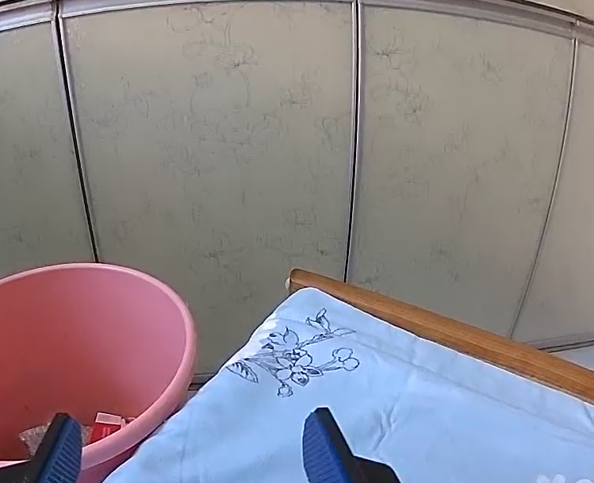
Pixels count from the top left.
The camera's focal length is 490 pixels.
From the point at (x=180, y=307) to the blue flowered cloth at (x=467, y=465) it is 228 millimeters.
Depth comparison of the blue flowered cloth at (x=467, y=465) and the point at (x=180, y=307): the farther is the point at (x=180, y=307).
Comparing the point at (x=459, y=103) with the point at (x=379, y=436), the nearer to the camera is the point at (x=379, y=436).
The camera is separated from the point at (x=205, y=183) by 690 millimeters.
